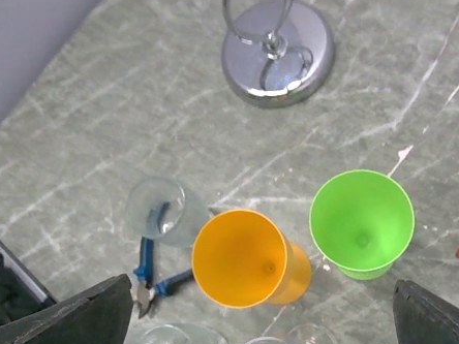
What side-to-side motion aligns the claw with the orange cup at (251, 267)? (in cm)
It comes to 2.1 centimeters to the left.

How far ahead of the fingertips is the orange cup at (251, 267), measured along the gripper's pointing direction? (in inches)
Approximately 7.3 inches.

